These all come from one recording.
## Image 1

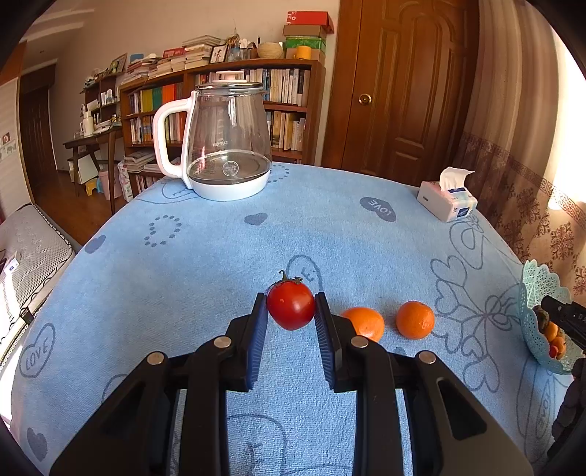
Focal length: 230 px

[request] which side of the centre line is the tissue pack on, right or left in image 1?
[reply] Right.
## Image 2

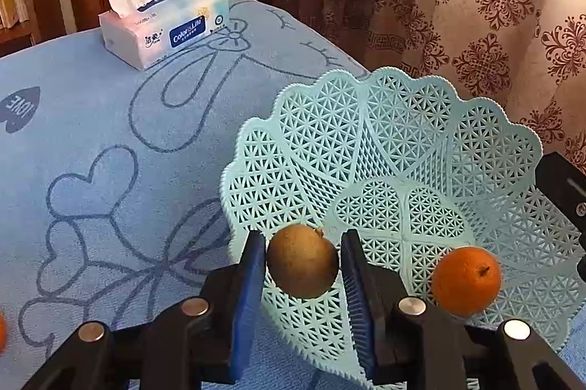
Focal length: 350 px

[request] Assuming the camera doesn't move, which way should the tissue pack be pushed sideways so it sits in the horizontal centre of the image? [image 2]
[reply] Right.
